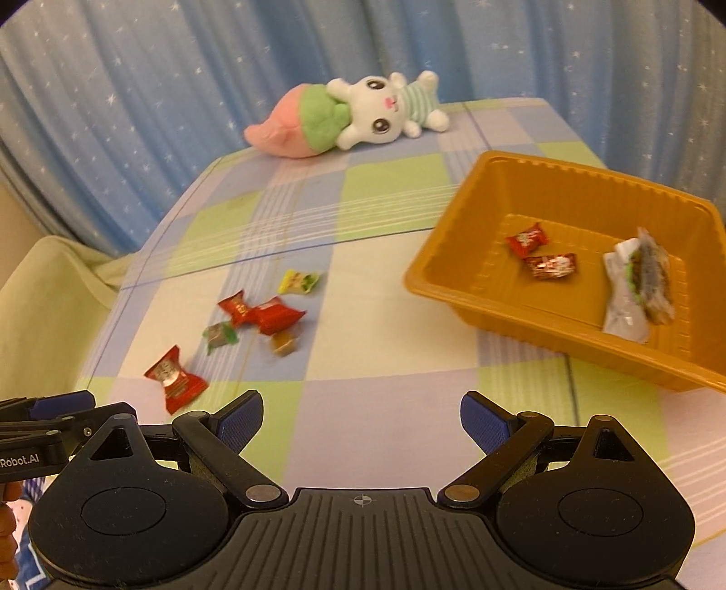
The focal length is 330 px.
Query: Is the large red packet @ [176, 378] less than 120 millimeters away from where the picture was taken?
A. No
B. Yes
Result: A.
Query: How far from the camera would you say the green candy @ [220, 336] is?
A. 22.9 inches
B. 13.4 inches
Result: B.
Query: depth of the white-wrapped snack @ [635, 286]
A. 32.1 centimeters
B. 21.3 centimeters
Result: B.
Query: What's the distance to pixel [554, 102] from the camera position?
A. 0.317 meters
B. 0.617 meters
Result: B.
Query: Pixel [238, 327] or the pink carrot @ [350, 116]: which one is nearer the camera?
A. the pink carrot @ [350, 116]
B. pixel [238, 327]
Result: B.
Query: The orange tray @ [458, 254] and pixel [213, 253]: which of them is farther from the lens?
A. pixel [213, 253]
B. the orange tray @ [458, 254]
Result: A.
